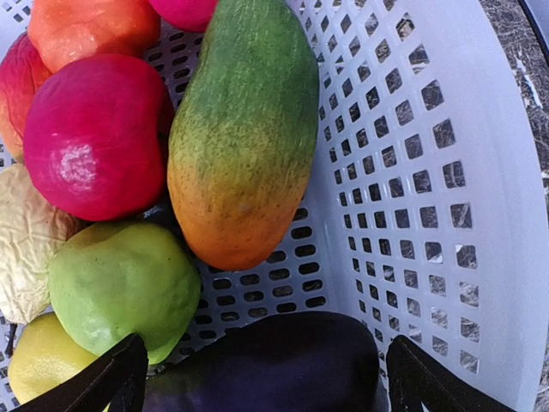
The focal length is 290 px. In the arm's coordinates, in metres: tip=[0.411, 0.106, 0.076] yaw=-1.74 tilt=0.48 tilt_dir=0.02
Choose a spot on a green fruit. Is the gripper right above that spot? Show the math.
Green fruit: pixel (123, 276)
Going straight down, the gripper lands at: (279, 302)
Offset right in the image ≈ -0.050 m
Offset up in the image ≈ 0.028 m
Image right, in the arm's axes = (cos(yaw), sin(yaw)) = (cos(-1.74), sin(-1.74)) = (-0.168, -0.986)
Image up, in the arm's axes = (-sin(yaw), cos(yaw)) = (0.986, -0.168)
Move = offset right × image right + offset up × image up = -0.050 × (-0.168, -0.986) + 0.028 × (0.986, -0.168) = (0.036, 0.045) m
Goal = tip + move = (0.411, 0.106) + (0.036, 0.045) = (0.447, 0.151) m
Distance to move = √(0.036² + 0.045²) = 0.058 m
Lined up (within 0.02 m)? 0.058 ≥ 0.02, so no
